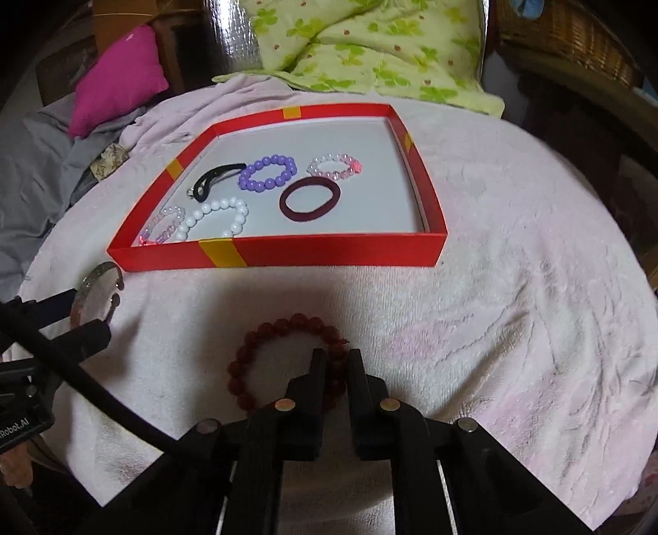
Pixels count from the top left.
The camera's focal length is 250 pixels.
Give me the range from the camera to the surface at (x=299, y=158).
235 mm.

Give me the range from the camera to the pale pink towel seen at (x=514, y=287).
145 mm.

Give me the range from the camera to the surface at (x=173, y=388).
121 mm.

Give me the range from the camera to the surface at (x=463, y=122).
347 mm.

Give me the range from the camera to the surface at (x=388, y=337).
132 mm.

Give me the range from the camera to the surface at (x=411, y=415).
73 mm.

